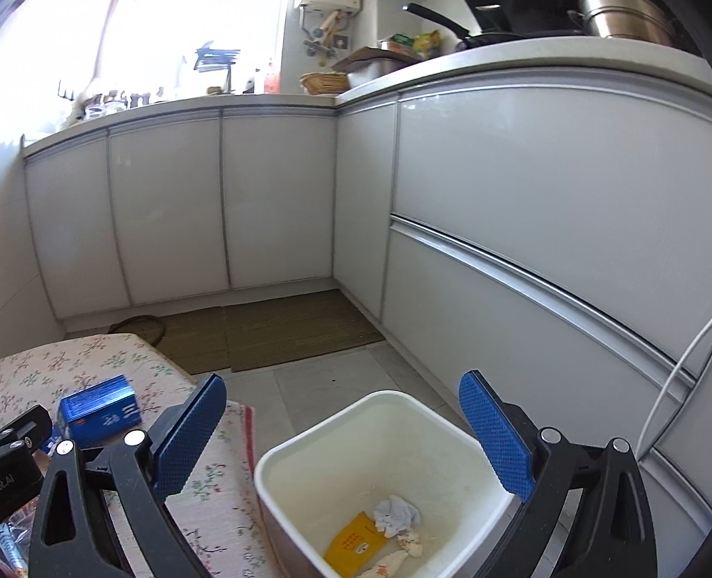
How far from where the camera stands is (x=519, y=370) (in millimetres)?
412

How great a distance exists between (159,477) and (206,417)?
1.28 inches

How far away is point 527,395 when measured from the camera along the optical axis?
39.6cm

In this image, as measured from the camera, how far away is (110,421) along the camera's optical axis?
0.222m

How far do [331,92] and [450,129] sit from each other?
637 mm

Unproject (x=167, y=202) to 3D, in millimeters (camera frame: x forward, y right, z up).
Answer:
(758, -599, 283)

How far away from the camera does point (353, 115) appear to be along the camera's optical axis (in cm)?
78.5

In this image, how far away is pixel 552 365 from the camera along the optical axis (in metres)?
0.351

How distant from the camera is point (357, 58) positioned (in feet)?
2.075

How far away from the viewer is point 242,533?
0.175 m

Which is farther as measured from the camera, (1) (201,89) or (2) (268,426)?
(1) (201,89)

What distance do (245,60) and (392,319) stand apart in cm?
132.2

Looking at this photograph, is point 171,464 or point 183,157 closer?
point 171,464

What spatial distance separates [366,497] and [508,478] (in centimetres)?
48.3

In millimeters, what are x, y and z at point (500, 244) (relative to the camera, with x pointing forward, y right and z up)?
(427, 233, 73)

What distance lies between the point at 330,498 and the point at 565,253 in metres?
0.497

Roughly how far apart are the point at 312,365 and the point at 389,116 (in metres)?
0.692

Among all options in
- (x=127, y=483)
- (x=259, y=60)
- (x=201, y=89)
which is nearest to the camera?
(x=127, y=483)

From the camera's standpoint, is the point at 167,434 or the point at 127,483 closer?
the point at 127,483

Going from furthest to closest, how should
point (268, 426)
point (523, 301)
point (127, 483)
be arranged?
point (268, 426) > point (523, 301) > point (127, 483)

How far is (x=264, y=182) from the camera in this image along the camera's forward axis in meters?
0.883

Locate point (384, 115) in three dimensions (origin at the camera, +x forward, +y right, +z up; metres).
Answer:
(0.647, 0.076, 0.443)

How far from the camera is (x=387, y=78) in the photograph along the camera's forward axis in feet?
1.860
